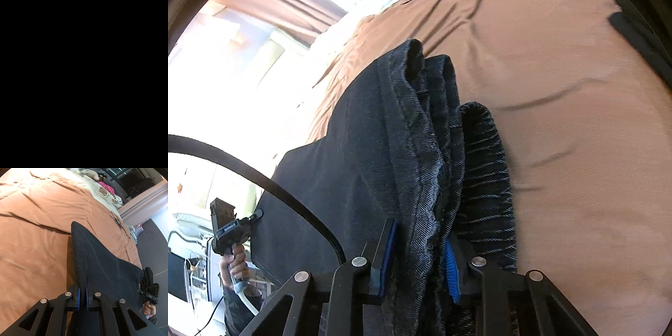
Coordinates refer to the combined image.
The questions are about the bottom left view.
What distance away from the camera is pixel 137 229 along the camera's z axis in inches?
57.85

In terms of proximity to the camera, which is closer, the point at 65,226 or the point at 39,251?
the point at 39,251

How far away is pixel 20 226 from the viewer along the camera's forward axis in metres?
0.149

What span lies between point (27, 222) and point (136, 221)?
1923 millimetres

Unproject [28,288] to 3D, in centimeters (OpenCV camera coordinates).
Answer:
(-10.6, 6.7, 11.1)

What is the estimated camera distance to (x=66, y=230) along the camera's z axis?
24.1cm

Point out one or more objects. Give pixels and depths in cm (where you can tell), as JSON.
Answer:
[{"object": "orange bedspread", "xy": [23, 226], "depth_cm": 15.6}, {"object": "dark pants", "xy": [98, 258]}]

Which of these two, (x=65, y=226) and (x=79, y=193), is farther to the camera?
(x=79, y=193)

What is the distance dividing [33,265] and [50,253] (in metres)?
0.051

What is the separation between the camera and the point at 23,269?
0.122 m

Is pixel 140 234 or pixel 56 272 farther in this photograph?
pixel 140 234

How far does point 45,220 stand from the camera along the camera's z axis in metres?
0.210

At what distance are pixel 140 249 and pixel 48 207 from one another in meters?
1.839

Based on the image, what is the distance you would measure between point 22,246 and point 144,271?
0.781 metres

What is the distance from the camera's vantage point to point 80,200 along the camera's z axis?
1.382ft

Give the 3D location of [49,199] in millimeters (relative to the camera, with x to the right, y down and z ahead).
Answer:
(-142, -228, 263)

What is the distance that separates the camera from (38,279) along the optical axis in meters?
0.133

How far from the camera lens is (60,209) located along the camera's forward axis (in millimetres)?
276
